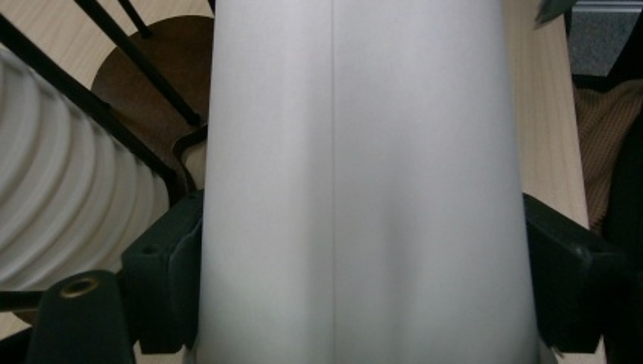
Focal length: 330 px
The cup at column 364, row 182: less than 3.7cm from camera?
No

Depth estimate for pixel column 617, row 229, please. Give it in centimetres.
19.3

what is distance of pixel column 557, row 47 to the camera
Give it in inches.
7.9

